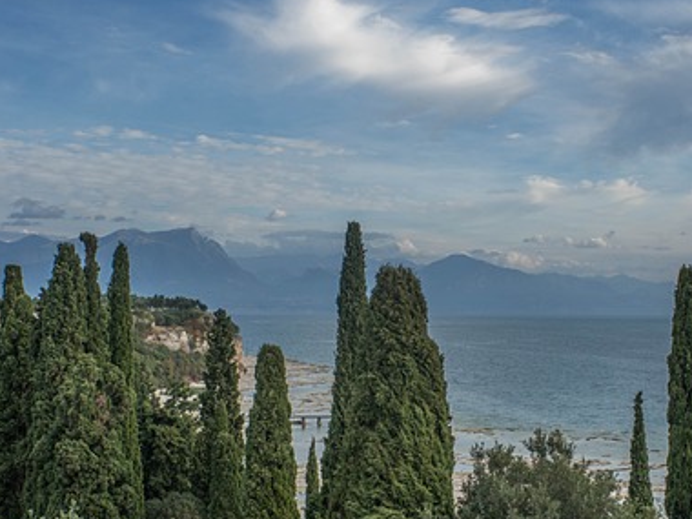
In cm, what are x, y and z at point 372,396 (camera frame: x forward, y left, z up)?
(1254, -42, -216)

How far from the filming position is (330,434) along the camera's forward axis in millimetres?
20551

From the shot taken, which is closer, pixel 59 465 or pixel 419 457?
pixel 419 457

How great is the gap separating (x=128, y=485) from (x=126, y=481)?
5.0 inches

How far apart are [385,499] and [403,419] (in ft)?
4.02

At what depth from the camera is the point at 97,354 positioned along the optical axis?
19863 millimetres

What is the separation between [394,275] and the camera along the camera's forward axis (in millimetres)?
13148

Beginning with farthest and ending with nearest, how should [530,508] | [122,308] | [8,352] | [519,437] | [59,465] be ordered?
[519,437], [122,308], [8,352], [59,465], [530,508]

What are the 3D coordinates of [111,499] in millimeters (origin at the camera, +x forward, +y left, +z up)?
(16845, 4975, -5115)

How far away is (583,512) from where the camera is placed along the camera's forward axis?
11.6m

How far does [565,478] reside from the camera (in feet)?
39.9

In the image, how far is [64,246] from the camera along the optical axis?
20.0 m

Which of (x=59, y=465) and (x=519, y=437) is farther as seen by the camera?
(x=519, y=437)

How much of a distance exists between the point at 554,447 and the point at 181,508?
13.5 m

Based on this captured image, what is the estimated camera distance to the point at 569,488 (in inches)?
475

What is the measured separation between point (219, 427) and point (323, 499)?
4297 mm

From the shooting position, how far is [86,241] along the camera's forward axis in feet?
81.0

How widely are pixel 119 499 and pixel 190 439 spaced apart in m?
8.45

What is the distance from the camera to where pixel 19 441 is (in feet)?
63.3

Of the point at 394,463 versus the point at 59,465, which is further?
the point at 59,465

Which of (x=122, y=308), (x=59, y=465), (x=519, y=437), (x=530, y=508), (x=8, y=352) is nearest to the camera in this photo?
(x=530, y=508)

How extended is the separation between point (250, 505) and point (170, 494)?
5.26 meters

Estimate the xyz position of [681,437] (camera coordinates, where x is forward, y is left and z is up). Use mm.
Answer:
(20665, -8736, -4648)
